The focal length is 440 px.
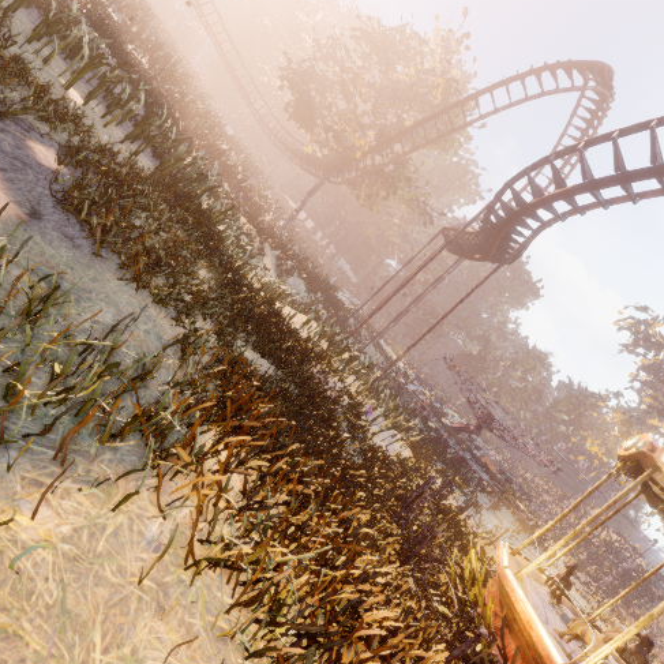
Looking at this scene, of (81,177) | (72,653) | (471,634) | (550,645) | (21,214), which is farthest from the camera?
(471,634)

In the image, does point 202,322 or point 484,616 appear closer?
point 202,322

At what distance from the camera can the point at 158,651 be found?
202cm

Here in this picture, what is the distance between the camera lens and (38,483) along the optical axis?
2123 mm

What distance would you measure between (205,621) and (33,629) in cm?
92

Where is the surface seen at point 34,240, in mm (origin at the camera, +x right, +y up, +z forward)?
(-2673, 825, 3780)

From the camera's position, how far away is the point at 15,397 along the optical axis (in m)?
2.26

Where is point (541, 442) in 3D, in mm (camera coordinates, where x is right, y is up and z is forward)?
(35836, -18776, 77190)

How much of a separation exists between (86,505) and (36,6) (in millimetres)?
13323

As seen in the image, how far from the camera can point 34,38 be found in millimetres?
7850

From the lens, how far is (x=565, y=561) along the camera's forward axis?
34898 mm

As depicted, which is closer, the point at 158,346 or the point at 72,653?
the point at 72,653

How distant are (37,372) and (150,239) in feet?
12.9

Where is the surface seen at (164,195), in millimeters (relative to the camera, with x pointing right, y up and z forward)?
(-3449, 2805, 8702)

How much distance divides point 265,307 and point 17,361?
915 cm

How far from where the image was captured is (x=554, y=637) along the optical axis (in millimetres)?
8072

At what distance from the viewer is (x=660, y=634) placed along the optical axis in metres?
40.0

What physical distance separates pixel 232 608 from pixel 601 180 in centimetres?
1502

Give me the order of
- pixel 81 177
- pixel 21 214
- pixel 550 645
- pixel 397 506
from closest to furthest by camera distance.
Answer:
1. pixel 21 214
2. pixel 81 177
3. pixel 550 645
4. pixel 397 506

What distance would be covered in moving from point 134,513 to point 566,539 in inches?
337

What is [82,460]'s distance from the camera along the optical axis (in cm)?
245

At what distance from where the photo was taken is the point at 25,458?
2160 mm

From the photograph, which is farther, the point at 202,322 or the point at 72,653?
the point at 202,322
